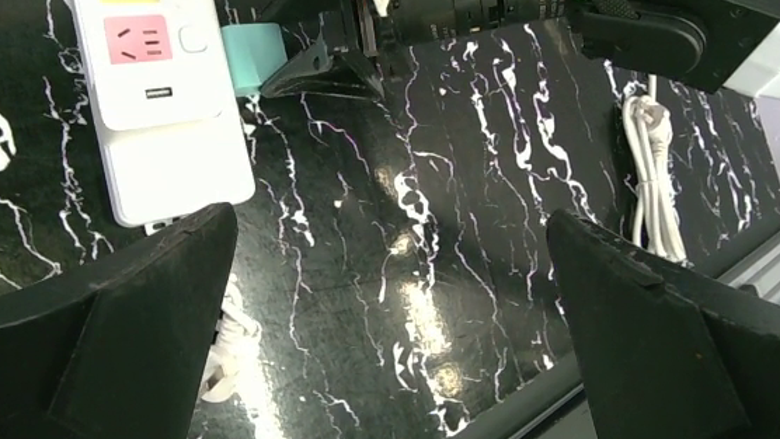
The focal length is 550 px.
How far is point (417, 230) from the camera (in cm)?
42.8
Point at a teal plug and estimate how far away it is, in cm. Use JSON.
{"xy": [254, 48], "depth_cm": 35.6}
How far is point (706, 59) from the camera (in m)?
0.259
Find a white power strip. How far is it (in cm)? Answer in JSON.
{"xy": [164, 110], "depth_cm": 31.8}
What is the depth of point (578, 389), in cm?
49.6
